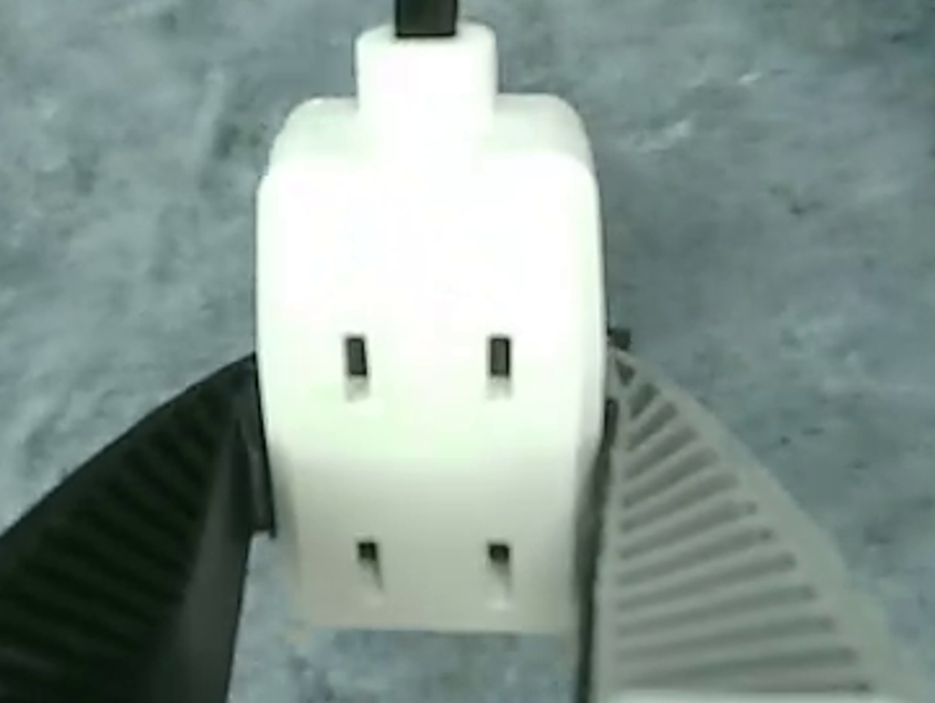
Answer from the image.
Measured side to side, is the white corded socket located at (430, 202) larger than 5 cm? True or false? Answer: false
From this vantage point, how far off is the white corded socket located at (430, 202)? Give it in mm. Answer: about 101 mm
